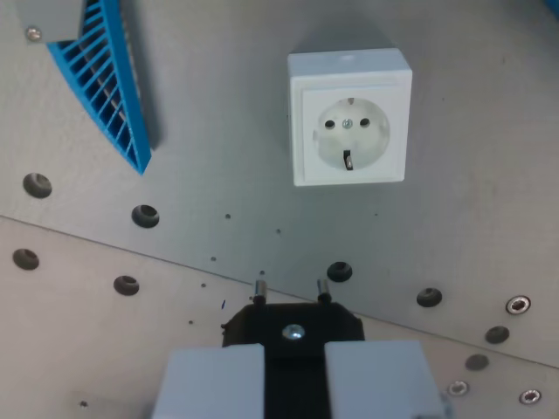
depth of the white socket ... 10.4 inches
breadth of the white socket ... 2.4 inches
